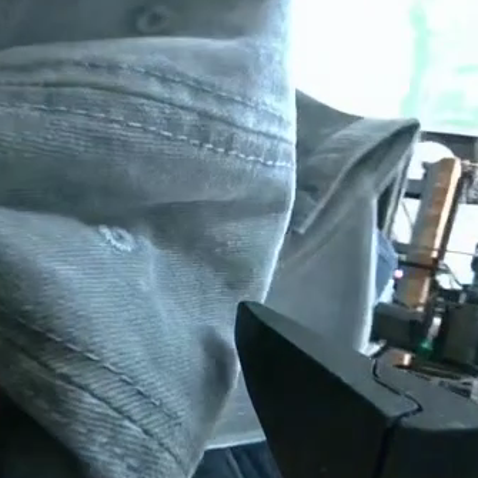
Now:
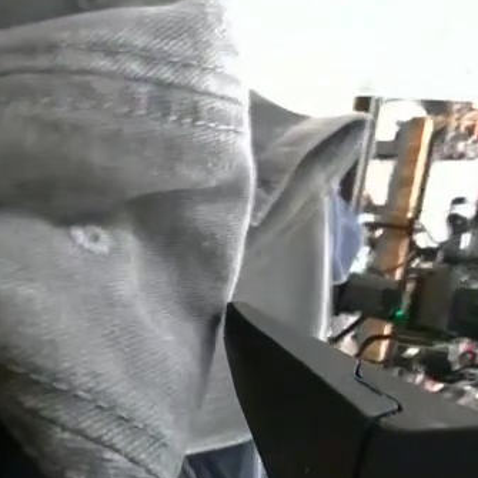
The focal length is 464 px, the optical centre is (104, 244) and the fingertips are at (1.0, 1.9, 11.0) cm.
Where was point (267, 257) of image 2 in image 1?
[310, 263]
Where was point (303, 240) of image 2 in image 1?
[349, 244]
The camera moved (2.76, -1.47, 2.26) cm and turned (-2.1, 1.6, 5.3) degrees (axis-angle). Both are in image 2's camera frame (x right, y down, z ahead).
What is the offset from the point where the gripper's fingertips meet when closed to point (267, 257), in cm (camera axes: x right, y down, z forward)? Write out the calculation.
Match in image 1: (310, 263)
Lens distortion: small
Without the rotation = (310, 263) rotated by (2.1, -1.6, -5.3) degrees = (295, 228)
Parallax in y = 228 - 257 = -29 px
Pixels from centre = 228 - 244 = -16 px
Depth = (focal length · move down - pixels from centre · move ahead) / parallax = (464 · (-1.47) - (-16) · 2.26) / (-29) = (-682.08 - (-36.16)) / (-29) = -645.92 / (-29) = 22.3 cm
Right of the camera = (x - centre x) · depth / focal length = (267 - 104) · 22.3 / 464 = 7.8 cm
Down from the camera = (y - centre y) · depth / focal length = (257 - 244) · 22.3 / 464 = 0.6 cm
Offset = (right, down, depth) - fingertips = (7.8, 0.6, 22.3) - (1.0, 1.9, 11.0) = (6.8, -1.3, 11.3) cm
Between the fingers? no
